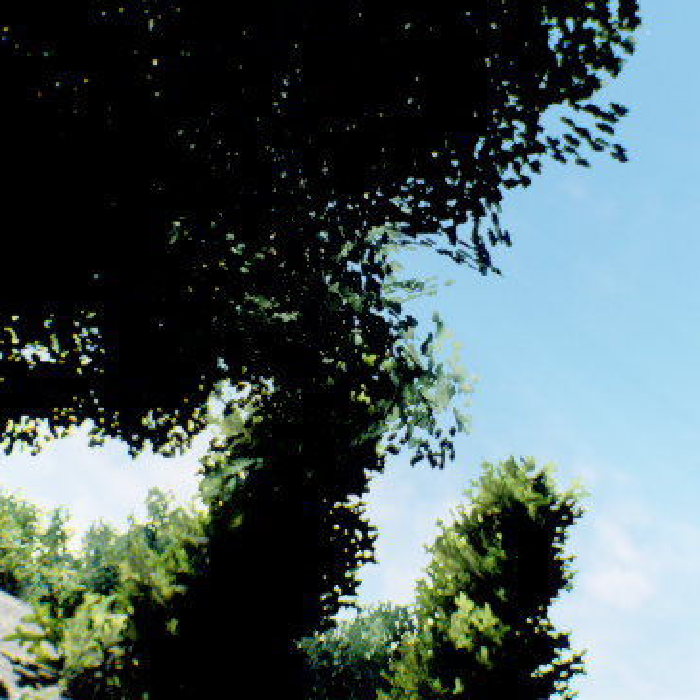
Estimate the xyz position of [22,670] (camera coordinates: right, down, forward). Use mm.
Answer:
(-7968, 7747, 15879)

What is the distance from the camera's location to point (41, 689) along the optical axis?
15450 millimetres

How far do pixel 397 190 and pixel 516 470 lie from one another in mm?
25284

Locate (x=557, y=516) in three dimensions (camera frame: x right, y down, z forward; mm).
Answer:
(11579, 9162, 34680)

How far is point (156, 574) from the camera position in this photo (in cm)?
2026

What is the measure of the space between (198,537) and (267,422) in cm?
385

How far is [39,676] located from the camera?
16096 mm

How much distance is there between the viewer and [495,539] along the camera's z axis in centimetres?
3372

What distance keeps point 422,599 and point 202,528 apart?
1510cm

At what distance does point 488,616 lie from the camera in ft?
91.1

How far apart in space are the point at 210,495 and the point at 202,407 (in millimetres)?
2841

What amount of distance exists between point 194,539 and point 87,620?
333cm

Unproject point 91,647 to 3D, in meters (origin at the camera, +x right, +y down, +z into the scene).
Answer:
(-6.60, 7.55, 16.58)

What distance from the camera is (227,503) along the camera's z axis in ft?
72.7

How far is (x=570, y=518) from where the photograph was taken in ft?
111

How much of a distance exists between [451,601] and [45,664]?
19.5 m

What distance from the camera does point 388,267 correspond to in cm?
1297

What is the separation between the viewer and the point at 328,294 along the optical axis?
17.5m
